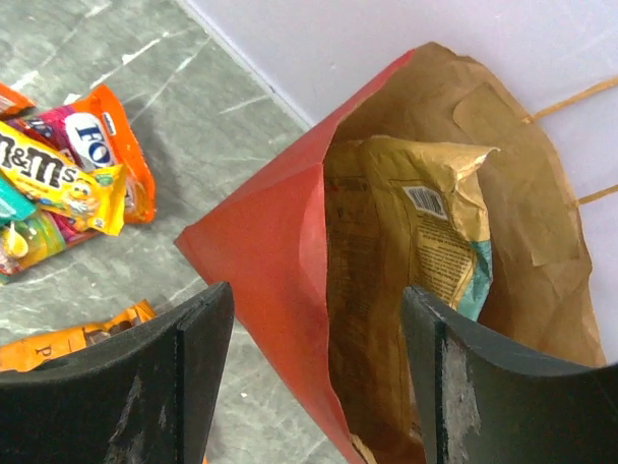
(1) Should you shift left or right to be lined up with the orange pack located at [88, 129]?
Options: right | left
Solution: left
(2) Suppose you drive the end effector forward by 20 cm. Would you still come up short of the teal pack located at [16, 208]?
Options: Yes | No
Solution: No
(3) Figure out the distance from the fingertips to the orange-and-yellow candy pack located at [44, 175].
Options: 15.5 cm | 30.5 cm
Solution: 30.5 cm
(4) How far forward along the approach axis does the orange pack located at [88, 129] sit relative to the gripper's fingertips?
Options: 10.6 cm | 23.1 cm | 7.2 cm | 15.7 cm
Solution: 23.1 cm
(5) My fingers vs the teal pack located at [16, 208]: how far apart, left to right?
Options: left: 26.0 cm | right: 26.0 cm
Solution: left: 26.0 cm
